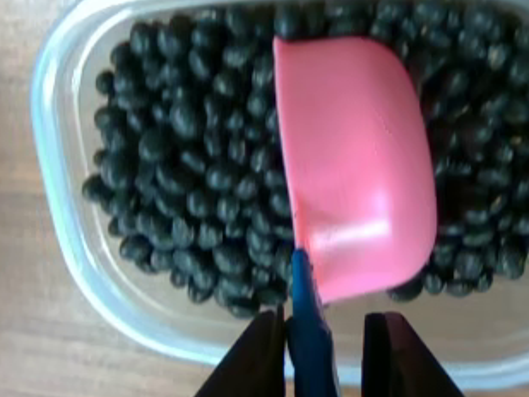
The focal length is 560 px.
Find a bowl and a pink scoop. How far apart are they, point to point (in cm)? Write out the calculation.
Bowl: pixel (511, 334), depth ~ 15.4 cm
Pink scoop: pixel (355, 142), depth ~ 13.6 cm
Offset in the image plane ~ 6.9 cm
Depth offset = 15.4 - 13.6 = 1.8 cm
Distance = sqrt(offset in the image plane**2 + depth offset**2) = sqrt(6.9**2 + 1.8**2) = 7.1 cm
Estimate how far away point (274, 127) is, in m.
0.159
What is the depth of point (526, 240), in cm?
16.8
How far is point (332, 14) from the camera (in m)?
0.155
